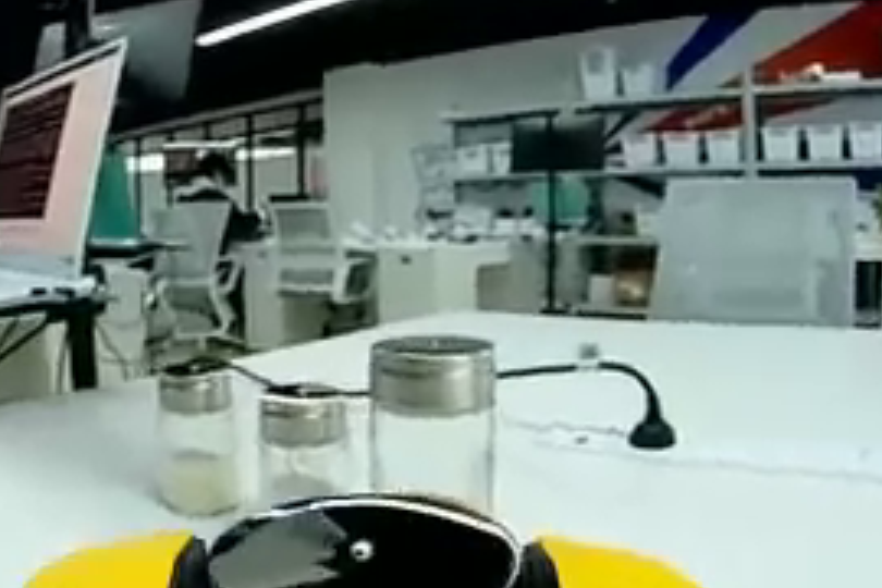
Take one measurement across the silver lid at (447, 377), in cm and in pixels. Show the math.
Real span ≈ 5.3 cm
Edge pixels: (370, 377), (494, 377)
Apparent span = 494 − 370 = 124 px
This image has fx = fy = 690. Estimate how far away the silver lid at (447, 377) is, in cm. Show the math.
Depth = focal length × real span / apparent span = 690 × 5.3 / 124 = 29.5 cm
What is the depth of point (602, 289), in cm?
504.2
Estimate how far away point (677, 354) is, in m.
0.81
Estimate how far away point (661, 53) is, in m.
5.03
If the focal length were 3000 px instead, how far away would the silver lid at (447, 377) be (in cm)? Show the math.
Depth = focal length × real span / apparent span = 3000 × 5.3 / 124 = 128.2 cm
